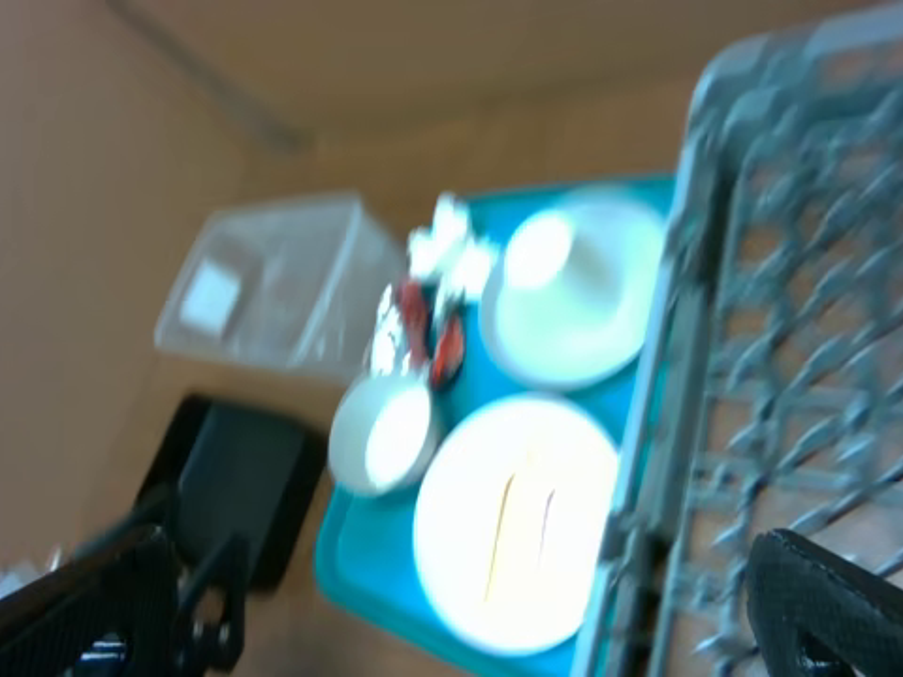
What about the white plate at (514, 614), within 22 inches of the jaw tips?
yep

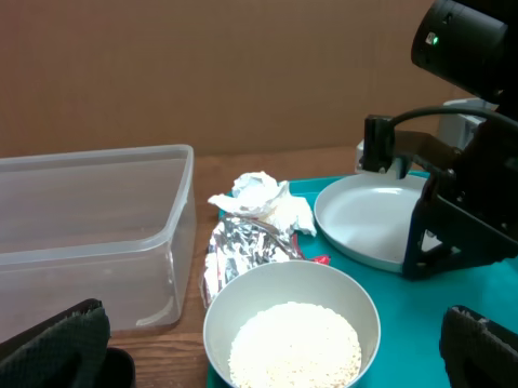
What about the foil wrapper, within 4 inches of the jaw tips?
nope

